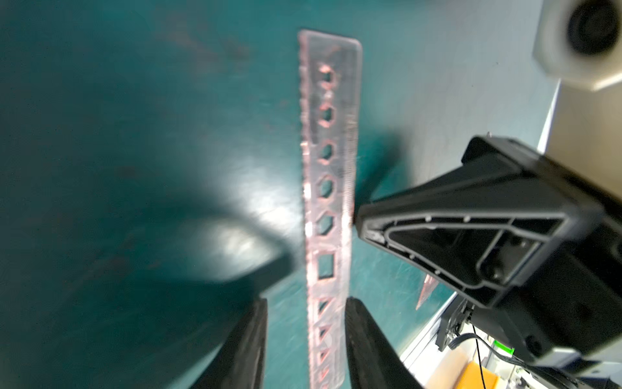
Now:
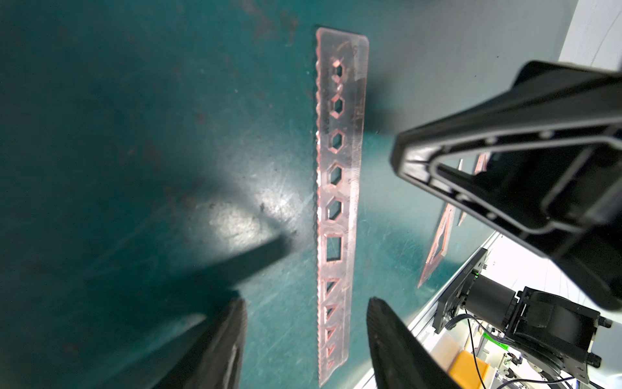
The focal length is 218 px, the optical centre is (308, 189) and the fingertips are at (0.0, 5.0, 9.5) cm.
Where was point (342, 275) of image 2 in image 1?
[336, 294]
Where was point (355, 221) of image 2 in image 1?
[349, 237]
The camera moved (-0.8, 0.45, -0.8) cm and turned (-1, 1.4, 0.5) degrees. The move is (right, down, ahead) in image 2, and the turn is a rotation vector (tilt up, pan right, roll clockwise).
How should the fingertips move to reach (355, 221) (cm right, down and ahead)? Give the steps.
Same point in image 1: (349, 237)
Lens distortion: small
With the camera's turn undone = (349, 237) rotated by (1, -1.4, -0.5) degrees = (344, 232)
Disparity in x = 344 - 355 = -11 px
Pixels from centre = 344 - 308 = 36 px
Depth = (focal length × move right - pixels from centre × move ahead) / disparity = (218 × (-0.8) - 36 × (-0.8)) / (-11) = (-174.4 - (-28.8)) / (-11) = -145.6 / (-11) = 13.2 cm
Right of the camera = (x - centre x) × depth / focal length = (355 - 308) × 13.2 / 218 = 2.8 cm
Down from the camera = (y - centre y) × depth / focal length = (221 - 189) × 13.2 / 218 = 1.9 cm
From the fingertips = (right, down, depth) - fingertips = (2.8, 1.9, 13.2) - (0.0, 5.0, 9.5) = (2.8, -3.1, 3.7) cm
Would closing now pinch that exact spot? no
